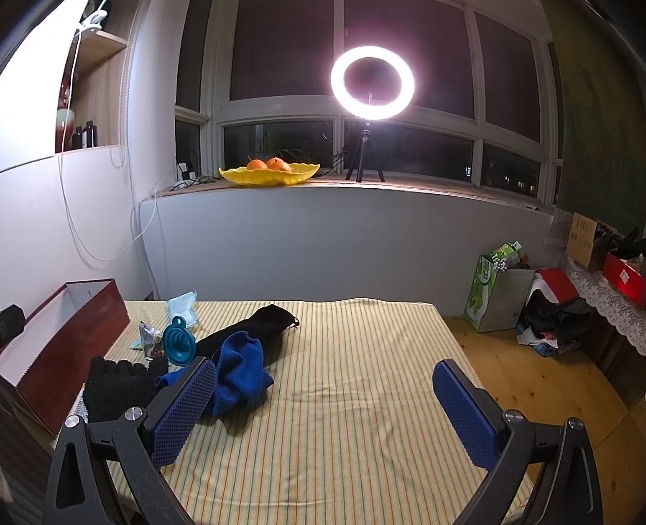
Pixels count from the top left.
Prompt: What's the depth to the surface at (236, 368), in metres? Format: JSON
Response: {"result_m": 0.269}

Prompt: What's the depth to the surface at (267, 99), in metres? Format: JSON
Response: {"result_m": 1.180}

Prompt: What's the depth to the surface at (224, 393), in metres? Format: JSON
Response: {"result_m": 0.239}

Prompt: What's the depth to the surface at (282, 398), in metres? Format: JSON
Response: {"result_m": 0.285}

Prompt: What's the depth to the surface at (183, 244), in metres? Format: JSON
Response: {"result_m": 0.720}

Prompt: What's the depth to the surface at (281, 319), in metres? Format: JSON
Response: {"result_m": 0.373}

